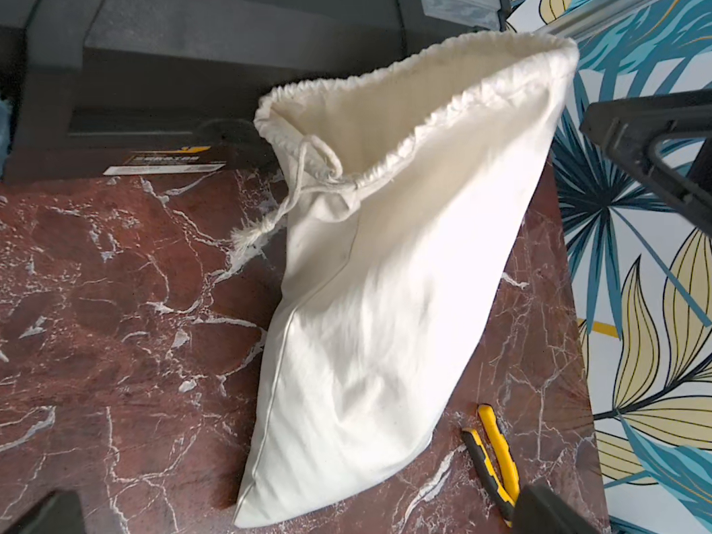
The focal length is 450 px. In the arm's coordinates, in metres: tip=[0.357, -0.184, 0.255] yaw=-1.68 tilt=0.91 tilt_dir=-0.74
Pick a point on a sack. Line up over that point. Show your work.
Sack: pixel (412, 149)
Spot straight below the gripper: (66, 412)
Offset right in the picture ≈ 0.093 m
Offset up in the picture ≈ 0.114 m
Picture right, in the arm's axes = (cos(yaw), sin(yaw)) = (cos(-1.68), sin(-1.68)) = (-0.109, -0.994)
Picture up, in the arm's axes = (-sin(yaw), cos(yaw)) = (0.994, -0.109)
Move = offset right * picture right + offset up * picture up = 0.093 * (-0.109, -0.994) + 0.114 * (0.994, -0.109) = (0.103, -0.105) m
Goal = tip + move = (0.357, -0.184) + (0.103, -0.105) = (0.460, -0.289) m
Distance to move = sqrt(0.103^2 + (-0.105)^2) = 0.147 m
Lined up to begin with (within 0.02 m)? 0.147 >= 0.02, so no
